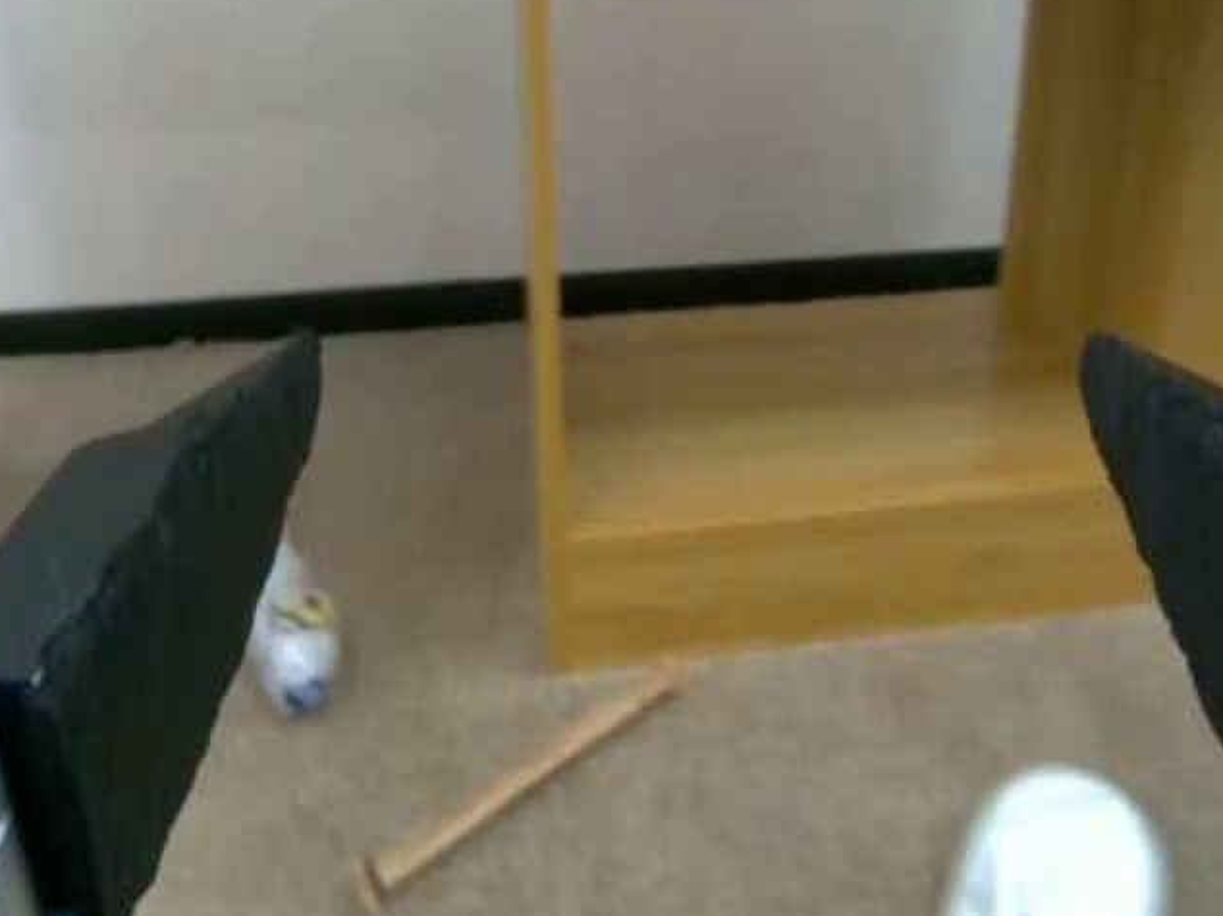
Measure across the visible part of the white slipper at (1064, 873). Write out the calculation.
Actual size ≈ 13.2 cm
Endpoints: (948, 873), (1169, 873)
Apparent size = 1169 − 948 = 221 px
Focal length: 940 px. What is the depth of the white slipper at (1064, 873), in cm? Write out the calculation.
Distance from the camera = focal length × actual size / apparent size = 940 × 13.2 / 221 = 56.1 cm
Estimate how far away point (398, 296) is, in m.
1.292
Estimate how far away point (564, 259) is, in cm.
131.2
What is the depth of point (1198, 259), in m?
0.772
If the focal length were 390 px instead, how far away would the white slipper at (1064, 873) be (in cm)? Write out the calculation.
Distance from the camera = focal length × actual size / apparent size = 390 × 13.2 / 221 = 23.3 cm
